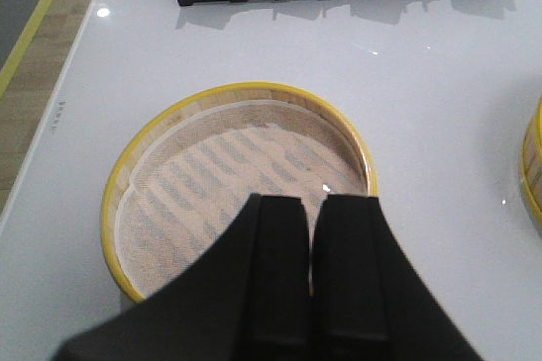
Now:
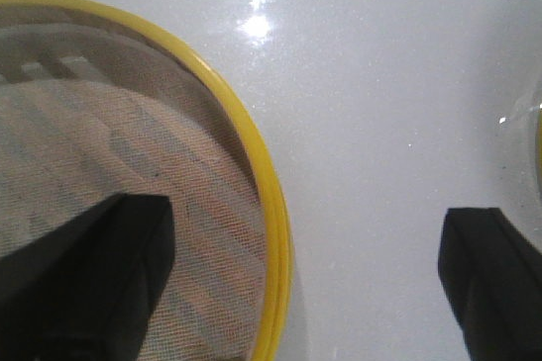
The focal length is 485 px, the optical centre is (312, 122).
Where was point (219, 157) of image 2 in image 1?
[339, 162]
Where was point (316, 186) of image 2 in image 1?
[388, 188]
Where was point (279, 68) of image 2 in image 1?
[367, 131]
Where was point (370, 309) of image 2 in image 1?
[419, 250]
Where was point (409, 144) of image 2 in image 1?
[441, 169]
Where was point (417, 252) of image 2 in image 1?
[446, 223]
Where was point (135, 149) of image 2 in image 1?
[297, 158]
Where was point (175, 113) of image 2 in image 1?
[317, 142]
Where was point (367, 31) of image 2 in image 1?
[416, 113]
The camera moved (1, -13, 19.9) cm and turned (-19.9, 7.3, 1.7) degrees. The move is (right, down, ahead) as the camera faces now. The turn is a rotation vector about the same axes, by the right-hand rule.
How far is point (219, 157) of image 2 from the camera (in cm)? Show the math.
Same point in image 1: (339, 162)
Lens distortion: small
Without the rotation = (339, 162) rotated by (19.9, -7.3, -1.7) degrees = (275, -10)
Shift in y = -10 - 157 = -167 px
Pixels from centre = -10 - 122 = -132 px
Depth = (focal length * move down - pixels from centre * move ahead) / shift = (485 * (-13) - (-132) * 19.9) / (-167) = (-6305 - (-2626.8)) / (-167) = -3678.2 / (-167) = 22.0 cm
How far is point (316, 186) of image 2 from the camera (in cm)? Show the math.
Same point in image 1: (388, 188)
Lens distortion: small
Without the rotation = (388, 188) rotated by (19.9, -7.3, -1.7) degrees = (325, 16)
Shift in y = 16 - 186 = -170 px
Pixels from centre = 16 - 122 = -106 px
Depth = (focal length * move down - pixels from centre * move ahead) / shift = (485 * (-13) - (-106) * 19.9) / (-170) = (-6305 - (-2109.4)) / (-170) = -4195.6 / (-170) = 24.7 cm
